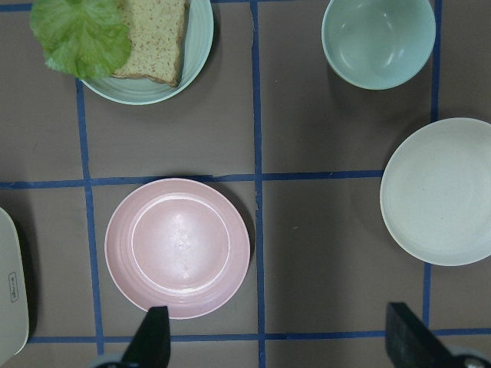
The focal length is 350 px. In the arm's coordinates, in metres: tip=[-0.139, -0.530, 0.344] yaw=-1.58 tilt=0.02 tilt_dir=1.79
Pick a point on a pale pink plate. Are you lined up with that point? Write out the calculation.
Pale pink plate: pixel (178, 247)
Going straight down, the gripper lands at: (260, 198)
Gap right in the picture ~ -0.120 m
Gap up in the picture ~ -0.071 m
Picture right, in the arm's axes = (cos(yaw), sin(yaw)) = (cos(-1.58), sin(-1.58)) = (-0.009, -1.000)
Picture up, in the arm's axes = (-sin(yaw), cos(yaw)) = (1.000, -0.009)
Move = gap right * picture right + gap up * picture up = -0.120 * (-0.009, -1.000) + (-0.071) * (1.000, -0.009) = (-0.070, 0.121) m
Target = tip + move = (-0.139, -0.530) + (-0.070, 0.121) = (-0.209, -0.409) m
Length of the move = sqrt((-0.070)**2 + 0.121**2) = 0.140 m
Lined up (within 0.02 m)? 0.140 >= 0.02, so no
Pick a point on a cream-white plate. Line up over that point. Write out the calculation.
Cream-white plate: pixel (435, 188)
Going straight down, the gripper lands at: (260, 198)
Gap right in the picture ~ 0.242 m
Gap up in the picture ~ 0.014 m
Picture right, in the arm's axes = (cos(yaw), sin(yaw)) = (cos(-1.58), sin(-1.58)) = (-0.009, -1.000)
Picture up, in the arm's axes = (-sin(yaw), cos(yaw)) = (1.000, -0.009)
Move = gap right * picture right + gap up * picture up = 0.242 * (-0.009, -1.000) + 0.014 * (1.000, -0.009) = (0.012, -0.242) m
Target = tip + move = (-0.139, -0.530) + (0.012, -0.242) = (-0.127, -0.772) m
Length of the move = sqrt(0.012**2 + (-0.242)**2) = 0.242 m
Already lined up (within 0.02 m)? 0.242 >= 0.02, so no
